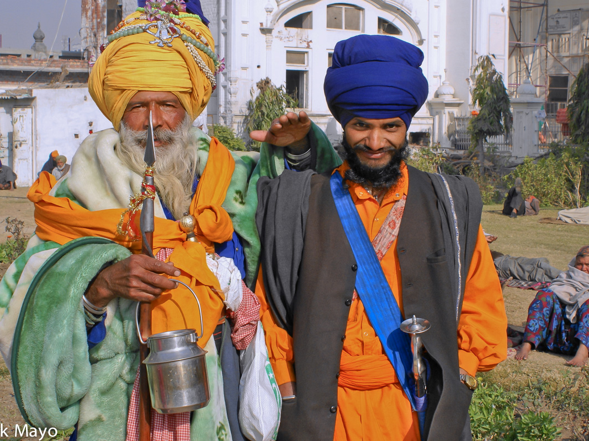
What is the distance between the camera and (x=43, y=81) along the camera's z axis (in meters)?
26.7

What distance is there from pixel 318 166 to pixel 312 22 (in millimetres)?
20288

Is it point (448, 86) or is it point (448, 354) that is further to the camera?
point (448, 86)

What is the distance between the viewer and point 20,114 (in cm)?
2030

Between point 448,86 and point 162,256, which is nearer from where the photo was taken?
point 162,256

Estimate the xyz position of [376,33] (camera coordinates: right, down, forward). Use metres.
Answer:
(3.16, -7.20, 23.20)

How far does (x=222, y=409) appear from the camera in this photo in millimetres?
2052

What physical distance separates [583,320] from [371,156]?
4.02 metres

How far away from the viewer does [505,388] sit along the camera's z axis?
4.62 m

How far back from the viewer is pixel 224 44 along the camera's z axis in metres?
20.7

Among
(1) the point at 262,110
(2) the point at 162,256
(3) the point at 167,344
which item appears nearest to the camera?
(3) the point at 167,344

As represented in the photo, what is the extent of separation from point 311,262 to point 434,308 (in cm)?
45

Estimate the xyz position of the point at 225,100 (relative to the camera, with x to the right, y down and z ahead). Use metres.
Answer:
(-2.39, -4.16, 20.88)

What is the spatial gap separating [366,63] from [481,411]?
2.42 meters

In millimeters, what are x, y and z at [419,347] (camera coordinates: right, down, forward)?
(430, 438, 2084)

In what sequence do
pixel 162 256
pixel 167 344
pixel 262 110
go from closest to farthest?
pixel 167 344, pixel 162 256, pixel 262 110

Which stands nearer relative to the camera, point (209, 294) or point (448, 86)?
point (209, 294)

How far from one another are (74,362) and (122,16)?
87.6ft

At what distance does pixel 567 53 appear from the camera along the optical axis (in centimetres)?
2700

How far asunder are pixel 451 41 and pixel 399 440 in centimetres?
2277

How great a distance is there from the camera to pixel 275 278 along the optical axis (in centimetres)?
218

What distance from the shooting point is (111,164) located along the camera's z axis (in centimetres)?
211

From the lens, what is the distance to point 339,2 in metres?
21.8
